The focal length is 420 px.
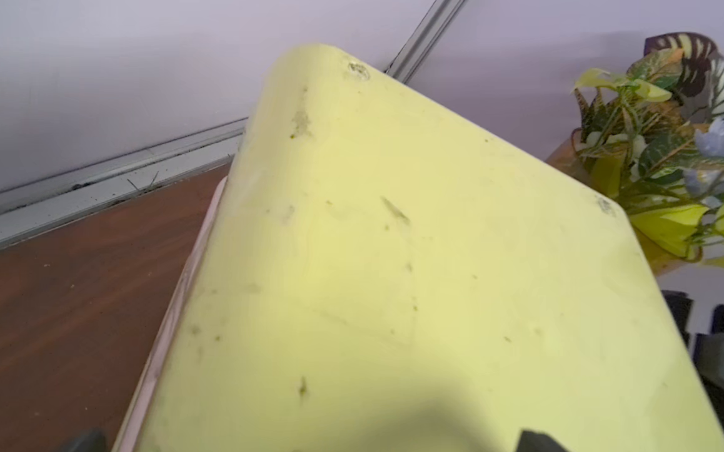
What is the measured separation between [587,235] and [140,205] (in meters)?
0.320

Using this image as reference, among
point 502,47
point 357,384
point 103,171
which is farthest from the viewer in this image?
point 502,47

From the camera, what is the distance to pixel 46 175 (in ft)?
1.011

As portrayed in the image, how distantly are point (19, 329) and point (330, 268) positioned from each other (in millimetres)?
264

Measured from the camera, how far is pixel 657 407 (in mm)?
155

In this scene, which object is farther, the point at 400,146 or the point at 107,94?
the point at 107,94

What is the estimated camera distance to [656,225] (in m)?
0.424

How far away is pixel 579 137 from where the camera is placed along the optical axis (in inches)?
19.16

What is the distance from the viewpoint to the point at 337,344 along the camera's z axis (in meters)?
0.098

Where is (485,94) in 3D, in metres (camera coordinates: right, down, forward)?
(0.173, -0.179, 0.635)

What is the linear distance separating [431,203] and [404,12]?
49.1 cm

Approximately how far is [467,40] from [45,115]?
54.5 cm

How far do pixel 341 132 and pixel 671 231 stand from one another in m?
0.396

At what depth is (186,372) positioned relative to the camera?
0.080 meters

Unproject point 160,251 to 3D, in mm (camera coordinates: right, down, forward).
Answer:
(-167, 21, 328)

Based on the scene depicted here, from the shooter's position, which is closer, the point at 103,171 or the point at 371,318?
the point at 371,318

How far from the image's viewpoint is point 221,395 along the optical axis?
0.259 feet

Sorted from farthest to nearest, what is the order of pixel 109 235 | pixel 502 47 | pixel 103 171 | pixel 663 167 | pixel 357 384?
pixel 502 47
pixel 663 167
pixel 103 171
pixel 109 235
pixel 357 384

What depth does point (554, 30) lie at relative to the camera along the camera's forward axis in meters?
0.563

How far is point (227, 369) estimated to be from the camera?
8.2cm

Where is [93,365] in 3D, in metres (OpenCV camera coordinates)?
(-0.180, 0.088, 0.263)

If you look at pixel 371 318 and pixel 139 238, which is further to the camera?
pixel 139 238

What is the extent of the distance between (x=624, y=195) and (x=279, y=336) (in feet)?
1.444
